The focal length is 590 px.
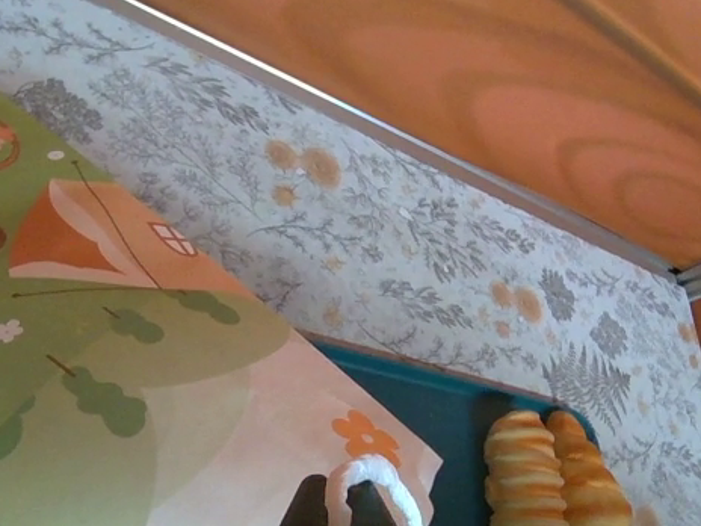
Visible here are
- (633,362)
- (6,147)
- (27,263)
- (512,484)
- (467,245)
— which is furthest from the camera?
(633,362)

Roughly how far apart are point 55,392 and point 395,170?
418 millimetres

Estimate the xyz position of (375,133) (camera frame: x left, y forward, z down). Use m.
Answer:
(-0.024, 0.585, -0.125)

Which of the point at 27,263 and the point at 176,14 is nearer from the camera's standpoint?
the point at 27,263

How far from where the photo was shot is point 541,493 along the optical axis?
0.448 m

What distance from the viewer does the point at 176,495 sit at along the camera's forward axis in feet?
0.646

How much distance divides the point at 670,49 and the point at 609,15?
0.076 m

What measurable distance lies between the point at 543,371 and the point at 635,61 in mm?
303

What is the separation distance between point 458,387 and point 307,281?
0.523 feet

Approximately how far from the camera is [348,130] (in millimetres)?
557

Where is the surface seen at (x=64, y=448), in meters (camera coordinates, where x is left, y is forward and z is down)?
(0.099, 0.195, 0.064)

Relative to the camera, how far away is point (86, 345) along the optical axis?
0.225 m

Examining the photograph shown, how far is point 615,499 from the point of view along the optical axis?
0.483 metres

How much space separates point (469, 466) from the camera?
0.473 meters

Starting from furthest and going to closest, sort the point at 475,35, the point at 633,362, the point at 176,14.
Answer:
1. the point at 633,362
2. the point at 475,35
3. the point at 176,14

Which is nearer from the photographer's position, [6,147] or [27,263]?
[27,263]

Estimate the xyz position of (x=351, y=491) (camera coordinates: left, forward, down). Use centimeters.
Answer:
(0.0, 8.1, 3.2)

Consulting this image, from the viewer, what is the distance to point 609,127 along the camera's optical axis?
2.112 ft

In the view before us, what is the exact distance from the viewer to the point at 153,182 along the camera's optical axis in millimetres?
414

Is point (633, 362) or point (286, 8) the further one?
point (633, 362)

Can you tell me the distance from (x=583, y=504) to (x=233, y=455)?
0.373 m

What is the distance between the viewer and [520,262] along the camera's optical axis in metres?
0.635

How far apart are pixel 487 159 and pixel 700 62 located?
214 millimetres
